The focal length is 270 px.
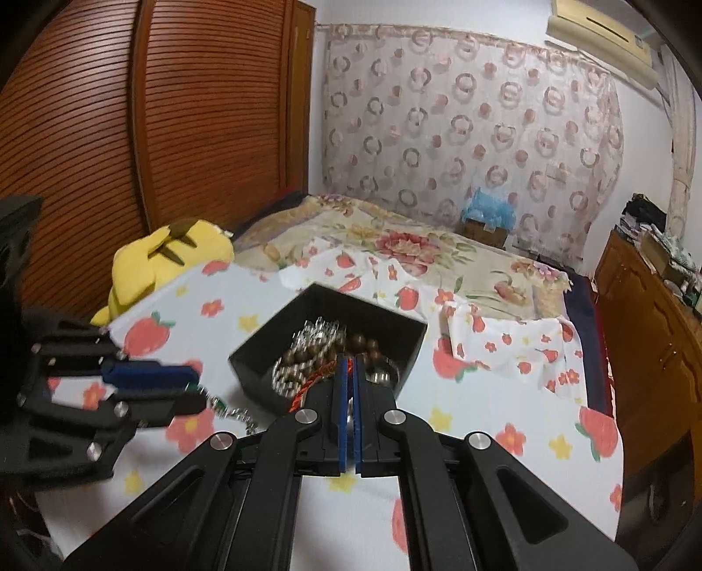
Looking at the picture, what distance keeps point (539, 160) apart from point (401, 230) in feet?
3.990

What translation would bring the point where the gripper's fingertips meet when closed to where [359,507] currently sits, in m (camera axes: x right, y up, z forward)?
(0.007, -0.124, 0.030)

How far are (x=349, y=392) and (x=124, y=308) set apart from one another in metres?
0.629

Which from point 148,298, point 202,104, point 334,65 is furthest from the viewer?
point 334,65

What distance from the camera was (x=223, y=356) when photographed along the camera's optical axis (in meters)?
0.271

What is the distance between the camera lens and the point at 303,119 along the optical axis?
1.801 metres

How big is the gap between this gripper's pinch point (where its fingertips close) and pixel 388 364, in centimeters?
13.8

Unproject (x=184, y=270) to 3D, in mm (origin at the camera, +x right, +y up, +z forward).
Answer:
(-421, 66, 597)

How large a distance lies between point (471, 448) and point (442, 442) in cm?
1.2

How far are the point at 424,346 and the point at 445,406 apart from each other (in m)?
0.079

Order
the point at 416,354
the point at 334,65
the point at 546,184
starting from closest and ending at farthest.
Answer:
the point at 416,354 → the point at 546,184 → the point at 334,65

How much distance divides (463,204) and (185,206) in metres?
1.774

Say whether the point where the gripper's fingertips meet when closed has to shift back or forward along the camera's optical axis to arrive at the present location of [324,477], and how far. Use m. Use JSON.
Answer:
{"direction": "forward", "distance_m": 0.050}

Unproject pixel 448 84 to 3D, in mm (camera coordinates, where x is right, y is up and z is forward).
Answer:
(677, 1448, 1336)

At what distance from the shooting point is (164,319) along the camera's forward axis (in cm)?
30.8

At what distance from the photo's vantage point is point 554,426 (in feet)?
0.654

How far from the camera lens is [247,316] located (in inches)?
12.78

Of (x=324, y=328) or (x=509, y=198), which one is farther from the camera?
(x=509, y=198)

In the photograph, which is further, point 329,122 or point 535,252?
point 329,122

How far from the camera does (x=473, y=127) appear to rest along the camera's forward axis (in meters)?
1.445

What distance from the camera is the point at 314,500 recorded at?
16.2cm

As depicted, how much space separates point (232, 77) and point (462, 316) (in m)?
1.157

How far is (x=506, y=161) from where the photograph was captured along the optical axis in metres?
1.465

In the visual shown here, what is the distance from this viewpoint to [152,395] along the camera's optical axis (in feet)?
0.333

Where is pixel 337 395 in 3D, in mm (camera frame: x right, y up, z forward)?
(-4, -35, 91)

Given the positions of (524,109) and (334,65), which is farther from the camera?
(334,65)

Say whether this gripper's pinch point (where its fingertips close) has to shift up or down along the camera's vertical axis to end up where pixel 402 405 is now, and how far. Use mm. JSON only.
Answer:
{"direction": "down", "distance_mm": 65}
